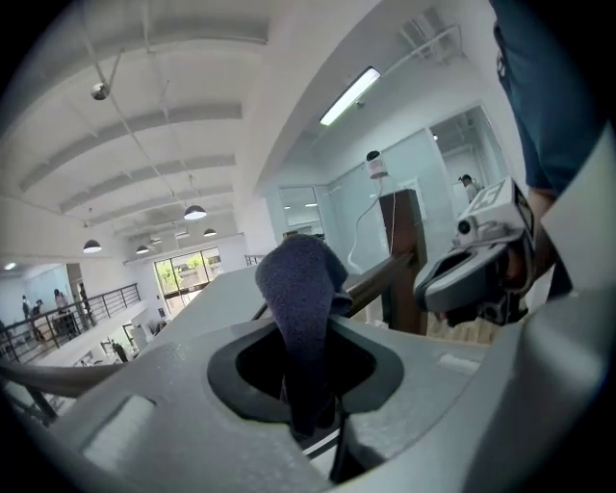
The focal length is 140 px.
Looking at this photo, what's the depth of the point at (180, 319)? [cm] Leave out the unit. 121.3
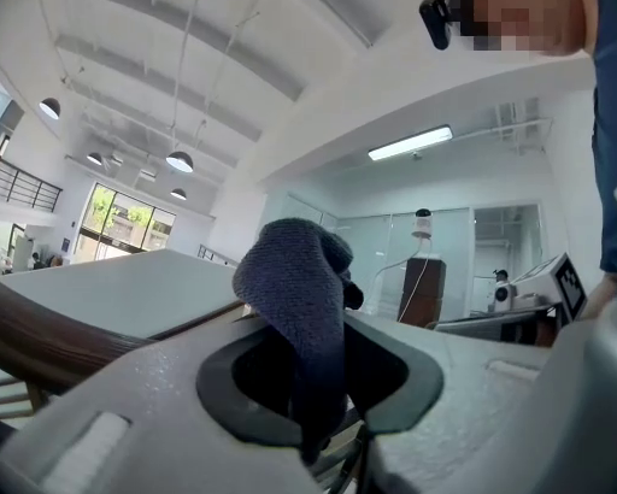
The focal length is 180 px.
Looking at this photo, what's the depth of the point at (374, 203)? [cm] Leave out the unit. 319.8
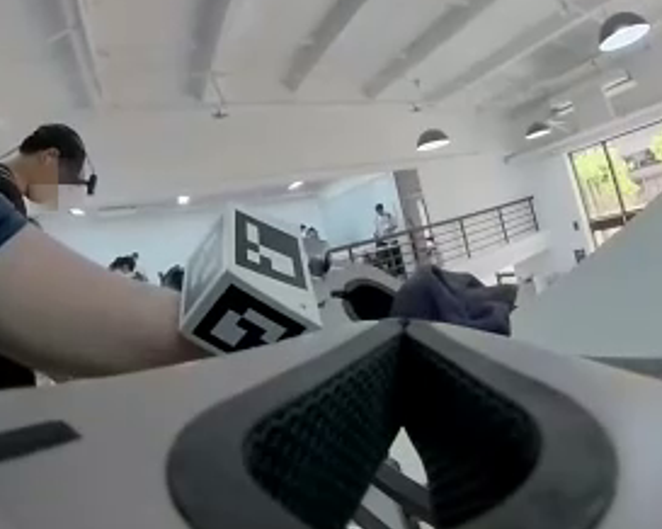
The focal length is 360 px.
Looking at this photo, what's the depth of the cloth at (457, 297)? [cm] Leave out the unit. 28.2
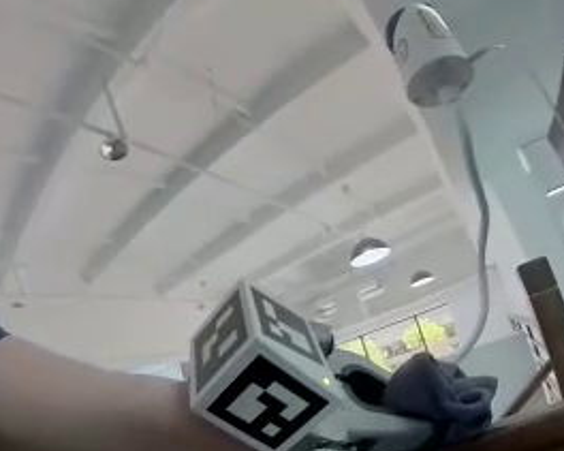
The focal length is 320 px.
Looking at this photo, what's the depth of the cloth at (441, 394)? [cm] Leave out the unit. 21.1
